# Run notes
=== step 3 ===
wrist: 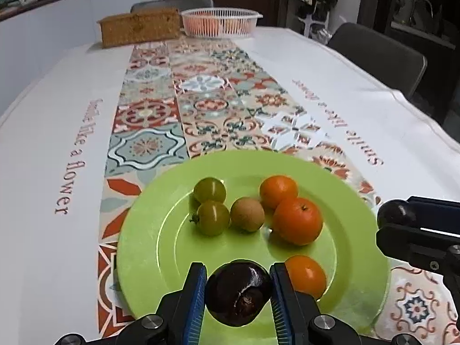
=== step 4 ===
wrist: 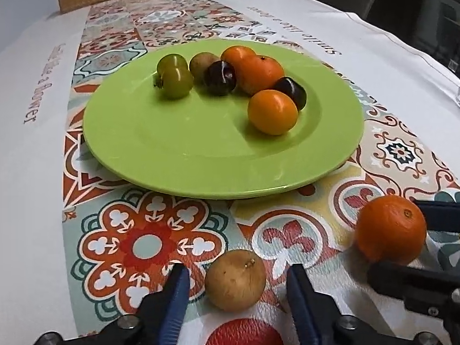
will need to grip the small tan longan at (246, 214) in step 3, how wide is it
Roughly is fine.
The true width of the small tan longan at (246, 214) in step 3 is 1 inch.
